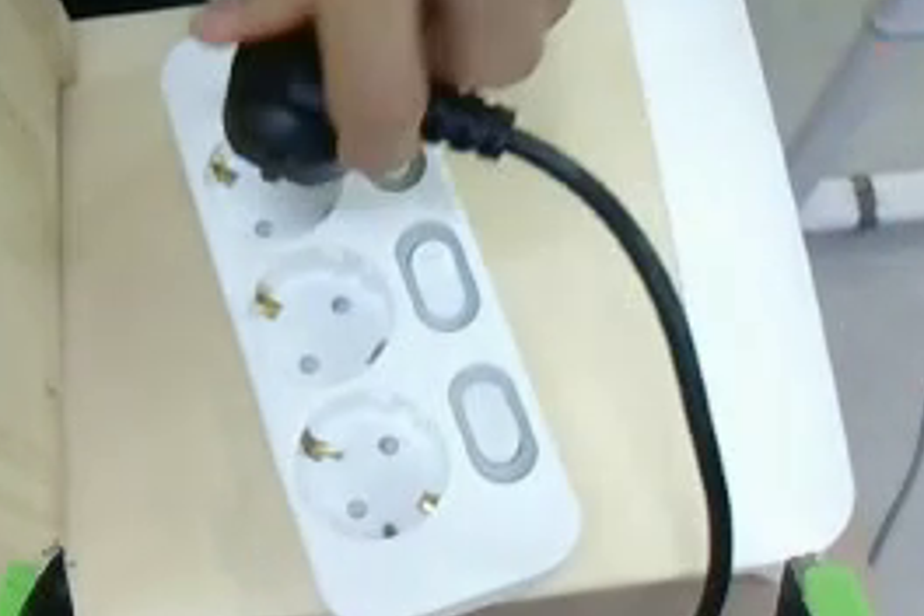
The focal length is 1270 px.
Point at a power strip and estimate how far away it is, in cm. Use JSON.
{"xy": [379, 365], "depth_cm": 32.4}
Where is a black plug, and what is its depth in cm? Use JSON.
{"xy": [288, 113], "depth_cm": 27.1}
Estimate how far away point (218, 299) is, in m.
0.373
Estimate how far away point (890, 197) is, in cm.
136.3
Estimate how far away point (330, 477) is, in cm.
31.5
